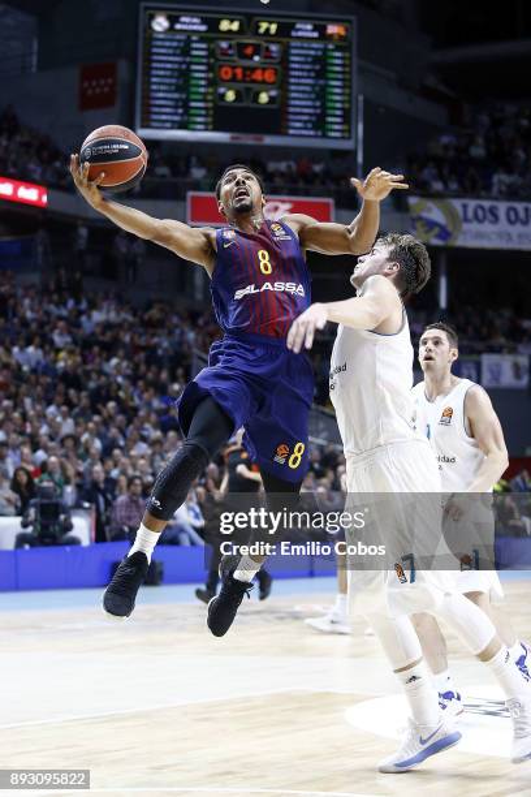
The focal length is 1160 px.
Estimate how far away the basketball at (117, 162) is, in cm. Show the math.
Opposite edges: (79, 157), (148, 157)
Physical span ≈ 30.4 cm
Apparent span = 148 − 79 = 69 px
Depth = focal length × physical span ÷ apparent span = 1160 × 30.4 ÷ 69 = 511.1 cm
